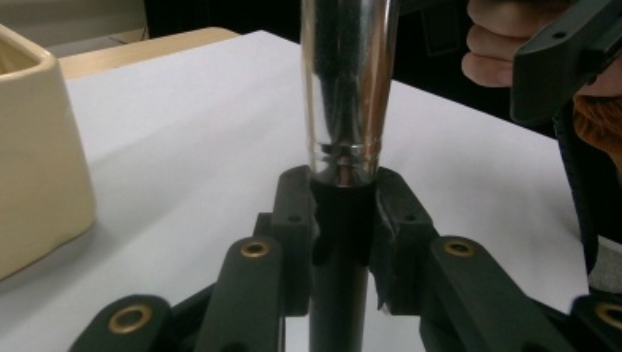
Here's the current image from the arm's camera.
closest between pixel 21,16 and the cup at 16,156: cup at 16,156
depth at pixel 303,259 (millimetres): 76
less depth (pixel 113,248 vs pixel 275,283): pixel 275,283
camera proximity pixel 208,170 vs pixel 408,341: pixel 408,341
